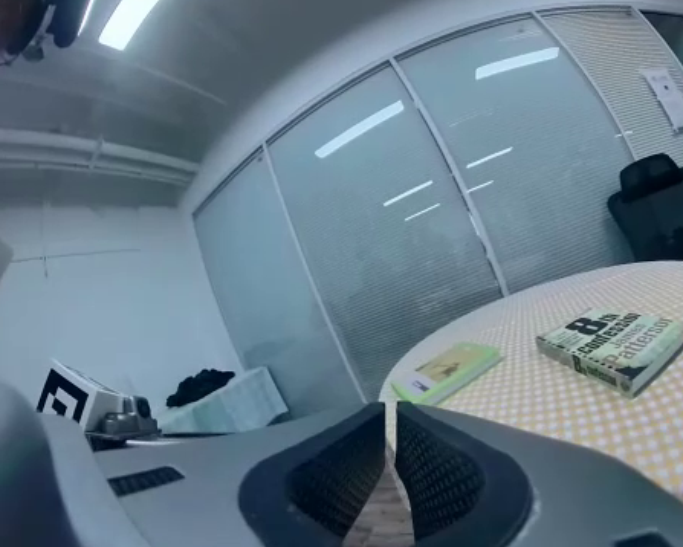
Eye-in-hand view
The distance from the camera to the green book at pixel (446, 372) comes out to 44 centimetres.
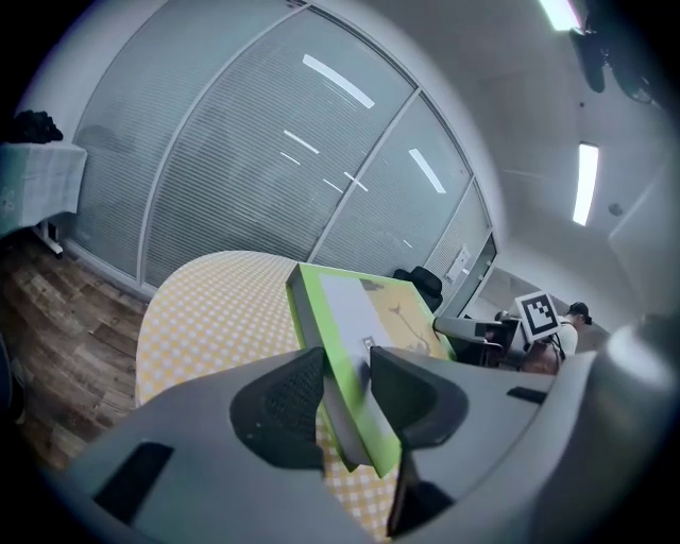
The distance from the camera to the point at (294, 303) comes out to 13 centimetres.
